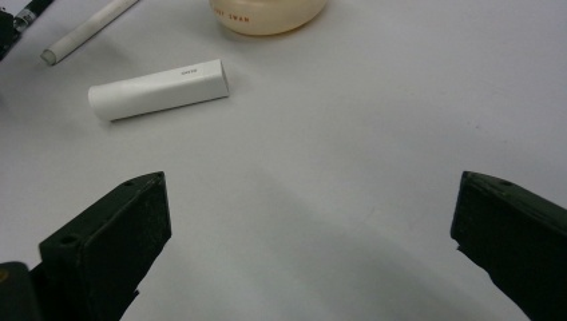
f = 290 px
In three-dimensional space, how far apart are the spot at 296,100 and the spot at 268,55? Answer in a sentence.

The vector from the spot at 296,100 to the spot at 268,55 has a length of 5.6 centimeters.

From the camera, how far is the thin stick at 87,28? Answer in a sentence.

The image puts the thin stick at 87,28 at a depth of 27.1 centimeters.

Depth reading at the spot at 467,149? Answer in a sentence.

Along the camera's viewing axis, the spot at 467,149 is 15.5 centimeters out.

Which is further into the scene, the spot at 268,55 or the spot at 217,268? Answer in a sentence.

Of the spot at 268,55 and the spot at 217,268, the more distant from the viewpoint is the spot at 268,55.

